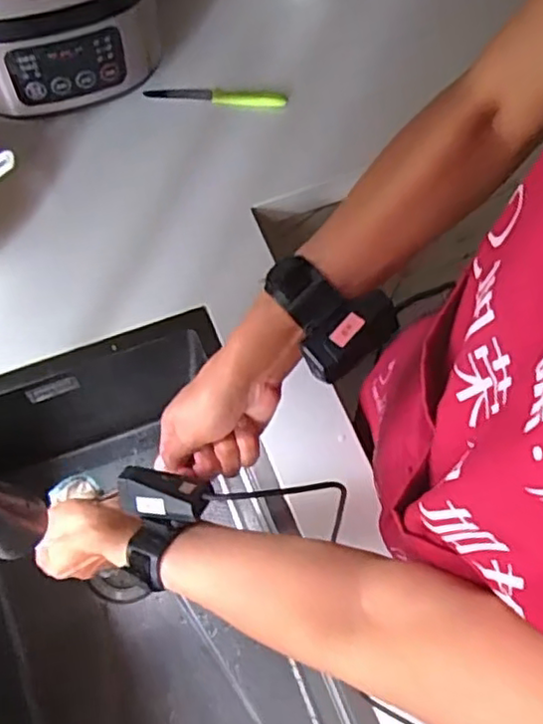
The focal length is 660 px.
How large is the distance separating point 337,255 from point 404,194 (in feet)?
0.191

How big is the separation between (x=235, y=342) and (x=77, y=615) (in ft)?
2.053

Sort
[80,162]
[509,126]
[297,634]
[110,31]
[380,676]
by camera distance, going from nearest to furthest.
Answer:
[380,676]
[297,634]
[509,126]
[110,31]
[80,162]

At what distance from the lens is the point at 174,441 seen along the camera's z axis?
0.508 m

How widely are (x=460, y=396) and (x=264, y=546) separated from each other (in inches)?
7.07

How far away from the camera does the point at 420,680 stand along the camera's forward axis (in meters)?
0.315

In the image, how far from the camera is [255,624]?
1.343ft

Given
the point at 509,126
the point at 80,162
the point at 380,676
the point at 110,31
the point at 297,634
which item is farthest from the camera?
the point at 80,162

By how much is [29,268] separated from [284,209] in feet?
1.091

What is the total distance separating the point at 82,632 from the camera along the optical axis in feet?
2.951

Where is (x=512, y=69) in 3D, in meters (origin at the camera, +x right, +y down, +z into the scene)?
(0.137, -0.166, 0.399)

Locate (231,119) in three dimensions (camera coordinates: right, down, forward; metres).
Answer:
(-0.055, -0.319, 0.903)

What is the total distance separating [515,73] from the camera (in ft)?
1.304

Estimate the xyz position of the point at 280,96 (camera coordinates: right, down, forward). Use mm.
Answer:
(11, -347, 904)

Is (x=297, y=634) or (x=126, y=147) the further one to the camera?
(x=126, y=147)

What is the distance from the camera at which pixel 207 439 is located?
489 mm

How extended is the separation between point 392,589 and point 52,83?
0.691m

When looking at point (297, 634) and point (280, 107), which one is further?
point (280, 107)

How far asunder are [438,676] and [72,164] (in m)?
0.749

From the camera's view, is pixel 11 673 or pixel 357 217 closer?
pixel 357 217

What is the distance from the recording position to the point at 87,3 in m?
0.716

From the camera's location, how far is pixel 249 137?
902mm

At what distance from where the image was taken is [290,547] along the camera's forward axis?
433 millimetres
